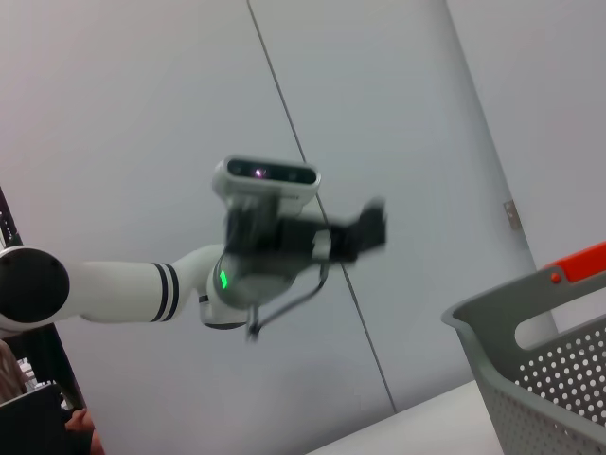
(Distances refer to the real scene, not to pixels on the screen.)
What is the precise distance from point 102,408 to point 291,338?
27.2 cm

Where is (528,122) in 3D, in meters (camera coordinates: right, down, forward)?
(0.286, -0.140, 0.752)

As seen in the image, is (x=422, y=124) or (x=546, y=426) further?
(x=422, y=124)

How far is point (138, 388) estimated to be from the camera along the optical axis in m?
0.793

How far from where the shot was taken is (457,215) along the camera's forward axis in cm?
84.2

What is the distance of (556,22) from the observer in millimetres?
672

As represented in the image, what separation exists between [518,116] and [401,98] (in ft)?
0.522

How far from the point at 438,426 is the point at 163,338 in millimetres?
385

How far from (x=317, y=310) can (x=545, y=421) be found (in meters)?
0.486

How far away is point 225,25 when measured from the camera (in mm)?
772

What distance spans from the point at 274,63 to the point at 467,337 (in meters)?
0.499

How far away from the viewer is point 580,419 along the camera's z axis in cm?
31.6

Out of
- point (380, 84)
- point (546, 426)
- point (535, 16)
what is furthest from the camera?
point (380, 84)

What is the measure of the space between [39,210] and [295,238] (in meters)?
0.477

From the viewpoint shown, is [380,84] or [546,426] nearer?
[546,426]

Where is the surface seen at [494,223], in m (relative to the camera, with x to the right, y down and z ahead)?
(0.274, -0.010, 0.848)

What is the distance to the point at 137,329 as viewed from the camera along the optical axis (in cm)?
79.2

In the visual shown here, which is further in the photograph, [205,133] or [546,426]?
[205,133]

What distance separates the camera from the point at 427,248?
2.758 ft

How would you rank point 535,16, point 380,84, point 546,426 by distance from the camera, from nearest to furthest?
point 546,426 < point 535,16 < point 380,84

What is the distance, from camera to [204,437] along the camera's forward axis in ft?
2.636

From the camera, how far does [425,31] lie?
80.6 centimetres

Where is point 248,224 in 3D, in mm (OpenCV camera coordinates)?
(-46, -5, 439)
